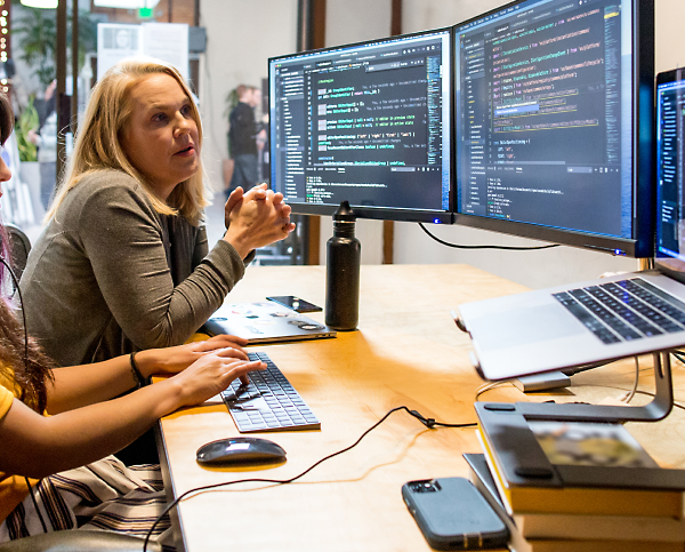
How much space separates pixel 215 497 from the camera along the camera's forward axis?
0.65m

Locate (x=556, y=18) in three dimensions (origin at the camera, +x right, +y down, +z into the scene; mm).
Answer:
(309, -370, 946)

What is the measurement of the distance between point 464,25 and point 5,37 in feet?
9.36

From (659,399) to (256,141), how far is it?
314cm

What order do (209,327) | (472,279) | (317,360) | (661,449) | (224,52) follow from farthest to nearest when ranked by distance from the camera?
(224,52) > (472,279) > (209,327) > (317,360) > (661,449)

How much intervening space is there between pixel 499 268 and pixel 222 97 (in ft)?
6.03

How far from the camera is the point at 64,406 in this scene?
112 centimetres

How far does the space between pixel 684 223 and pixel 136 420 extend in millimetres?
705

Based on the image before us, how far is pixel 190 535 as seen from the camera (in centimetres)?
58

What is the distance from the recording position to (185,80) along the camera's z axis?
155 cm

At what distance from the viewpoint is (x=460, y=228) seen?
291cm

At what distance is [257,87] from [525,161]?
2.78 m

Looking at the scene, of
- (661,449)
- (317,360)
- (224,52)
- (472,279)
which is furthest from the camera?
(224,52)

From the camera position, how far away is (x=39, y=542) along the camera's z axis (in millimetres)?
632

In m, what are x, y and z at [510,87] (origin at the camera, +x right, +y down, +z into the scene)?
(0.27, -0.31, 1.07)

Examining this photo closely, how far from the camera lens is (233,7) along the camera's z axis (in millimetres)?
3538

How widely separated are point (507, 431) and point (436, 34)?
86cm

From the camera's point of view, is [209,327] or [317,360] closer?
[317,360]

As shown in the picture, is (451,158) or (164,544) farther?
(451,158)

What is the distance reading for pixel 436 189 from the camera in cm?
130

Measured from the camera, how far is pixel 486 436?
645 millimetres

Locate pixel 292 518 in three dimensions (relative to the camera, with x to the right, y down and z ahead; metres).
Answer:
(-0.05, 0.22, 0.61)

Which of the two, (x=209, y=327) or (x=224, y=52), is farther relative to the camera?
(x=224, y=52)
